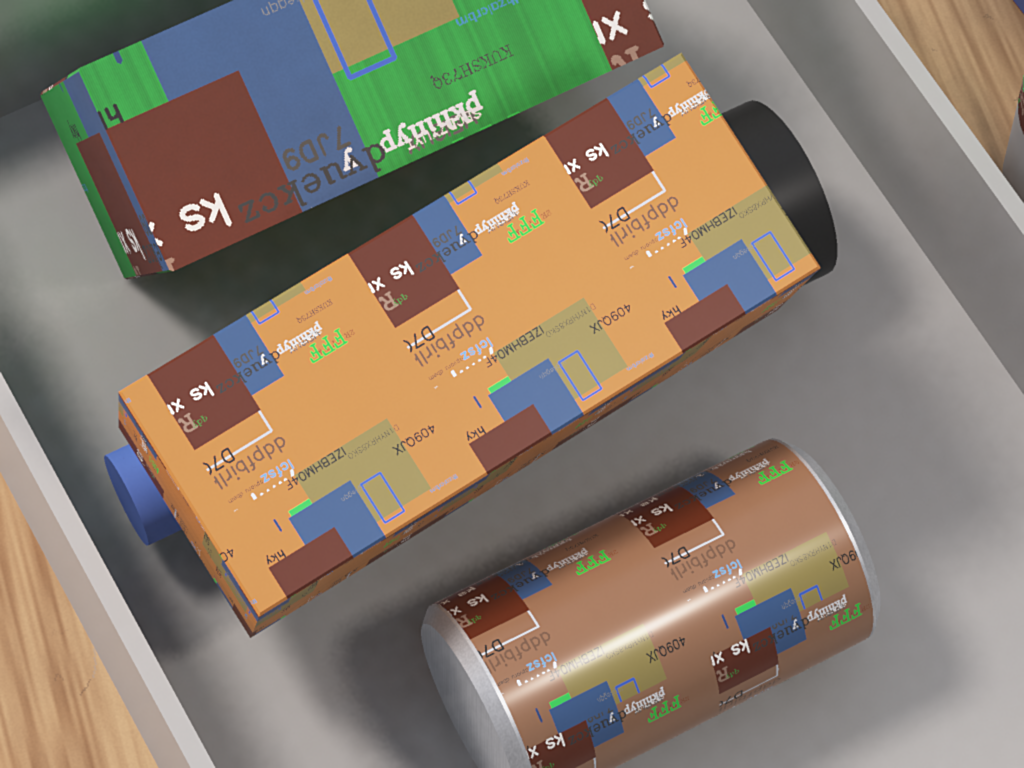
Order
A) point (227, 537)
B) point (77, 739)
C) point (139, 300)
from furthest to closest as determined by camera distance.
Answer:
point (139, 300)
point (77, 739)
point (227, 537)

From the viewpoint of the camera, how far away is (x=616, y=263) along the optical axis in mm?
977

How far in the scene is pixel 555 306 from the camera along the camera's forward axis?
974 mm

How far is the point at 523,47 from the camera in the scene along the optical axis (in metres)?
1.054

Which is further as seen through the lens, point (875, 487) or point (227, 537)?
point (875, 487)

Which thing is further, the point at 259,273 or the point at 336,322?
the point at 259,273

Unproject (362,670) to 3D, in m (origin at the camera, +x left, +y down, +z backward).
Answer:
(0.045, 0.086, -1.049)

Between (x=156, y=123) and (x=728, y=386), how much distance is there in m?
0.203

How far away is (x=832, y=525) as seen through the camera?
1001mm

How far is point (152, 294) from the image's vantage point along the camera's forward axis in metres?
1.112

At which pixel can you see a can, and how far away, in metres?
(655, 616), 0.987 metres

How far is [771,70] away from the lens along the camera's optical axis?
1154 mm

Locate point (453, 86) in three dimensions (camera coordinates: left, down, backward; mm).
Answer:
(18, -90, -1048)

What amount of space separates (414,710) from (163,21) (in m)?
0.256

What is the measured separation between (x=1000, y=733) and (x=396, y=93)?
0.865 ft

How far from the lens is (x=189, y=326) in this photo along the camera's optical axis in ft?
3.630

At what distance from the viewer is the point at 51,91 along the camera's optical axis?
1.083 m

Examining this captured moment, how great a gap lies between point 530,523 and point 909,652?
12.3 cm
